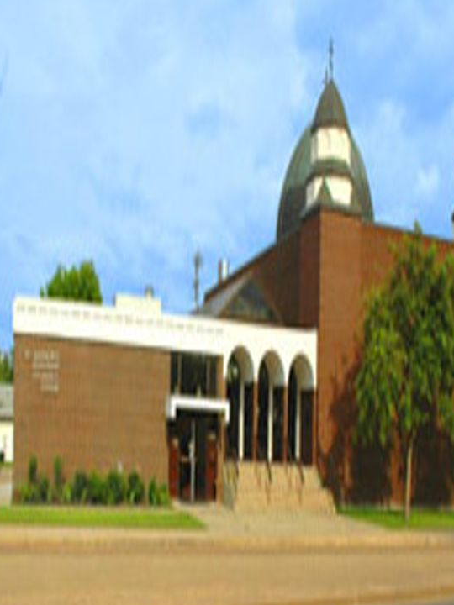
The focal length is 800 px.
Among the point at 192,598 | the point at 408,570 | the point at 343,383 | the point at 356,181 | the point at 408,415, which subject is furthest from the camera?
the point at 356,181

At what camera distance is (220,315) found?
3513 cm

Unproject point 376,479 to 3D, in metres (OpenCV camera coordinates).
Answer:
(6.10, 7.24, 32.69)

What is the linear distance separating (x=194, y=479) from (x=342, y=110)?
1892cm

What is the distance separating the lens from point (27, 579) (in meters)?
13.5

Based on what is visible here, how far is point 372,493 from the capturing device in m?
32.6

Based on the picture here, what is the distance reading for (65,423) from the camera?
26.1m

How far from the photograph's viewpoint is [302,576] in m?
15.5

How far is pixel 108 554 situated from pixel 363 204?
31316mm

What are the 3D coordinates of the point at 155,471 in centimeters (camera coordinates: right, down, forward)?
(-245, 579, 2708)

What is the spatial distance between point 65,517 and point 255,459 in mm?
11562

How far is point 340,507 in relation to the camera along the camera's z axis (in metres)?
30.8

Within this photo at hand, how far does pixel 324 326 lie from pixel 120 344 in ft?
30.5

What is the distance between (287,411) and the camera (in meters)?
32.9

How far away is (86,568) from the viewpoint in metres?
15.1

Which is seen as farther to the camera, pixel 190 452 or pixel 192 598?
pixel 190 452

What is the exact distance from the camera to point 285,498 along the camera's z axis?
2962 centimetres

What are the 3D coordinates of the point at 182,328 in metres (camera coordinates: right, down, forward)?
(-1.62, 0.93, 28.86)

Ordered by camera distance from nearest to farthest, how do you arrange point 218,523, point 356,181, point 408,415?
1. point 218,523
2. point 408,415
3. point 356,181

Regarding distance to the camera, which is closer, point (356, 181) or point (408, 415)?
point (408, 415)

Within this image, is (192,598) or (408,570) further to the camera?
(408,570)

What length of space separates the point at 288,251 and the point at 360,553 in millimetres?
17987

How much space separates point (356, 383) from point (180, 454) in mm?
7039
